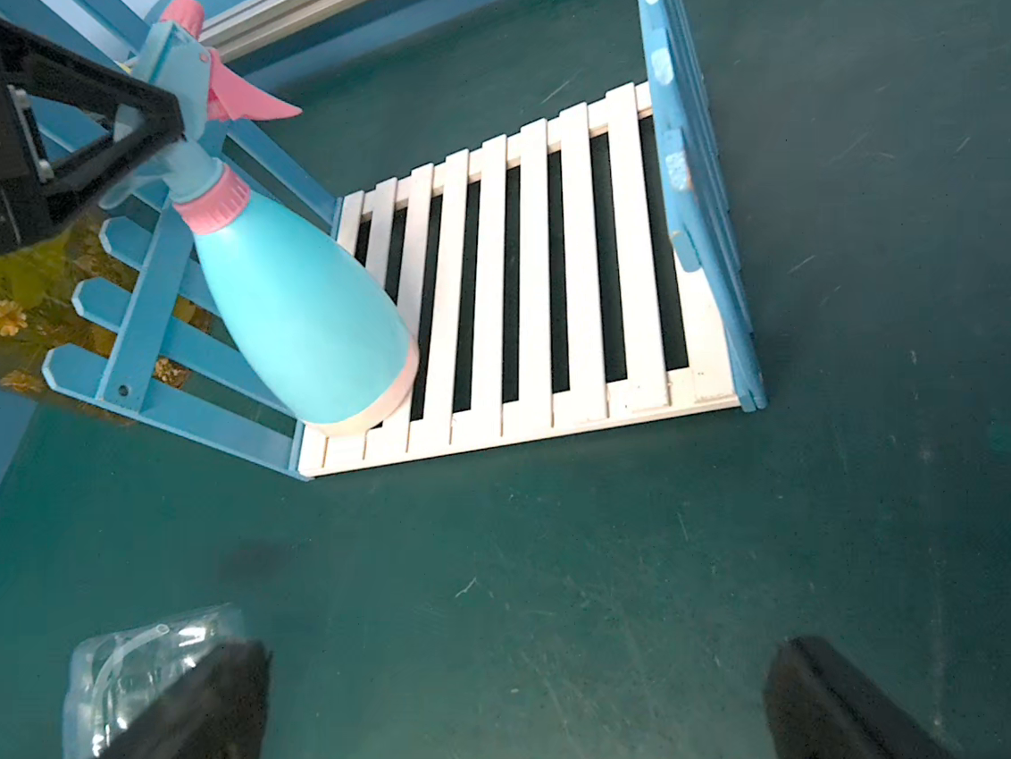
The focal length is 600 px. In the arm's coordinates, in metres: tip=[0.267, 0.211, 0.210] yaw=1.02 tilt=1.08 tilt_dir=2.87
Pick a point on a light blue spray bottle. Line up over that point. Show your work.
Light blue spray bottle: pixel (303, 307)
Spot straight below the gripper: (730, 717)
Offset right in the picture ≈ -0.162 m
Offset up in the picture ≈ 0.169 m
Picture right, in the arm's axes = (cos(yaw), sin(yaw)) = (cos(1.02), sin(1.02)) = (0.523, 0.852)
Picture up, in the arm's axes = (-sin(yaw), cos(yaw)) = (-0.852, 0.523)
Move = offset right × picture right + offset up × picture up = -0.162 × (0.523, 0.852) + 0.169 × (-0.852, 0.523) = (-0.229, -0.050) m
Goal = tip + move = (0.267, 0.211) + (-0.229, -0.050) = (0.038, 0.161) m
Distance to move = √((-0.229)² + (-0.050)²) = 0.234 m
Already lined up (within 0.02 m)? 0.234 ≥ 0.02, so no
